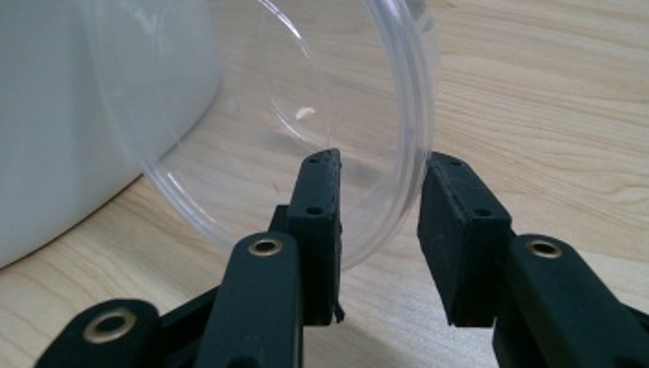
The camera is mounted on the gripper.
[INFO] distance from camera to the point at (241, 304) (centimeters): 5.9
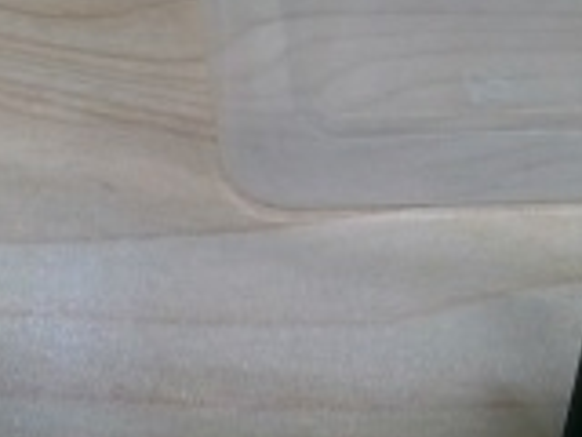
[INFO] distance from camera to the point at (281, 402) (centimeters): 10.2
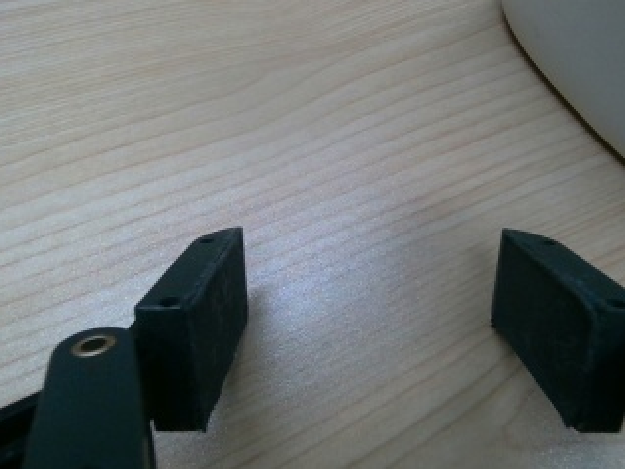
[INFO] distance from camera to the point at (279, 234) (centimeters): 11.8
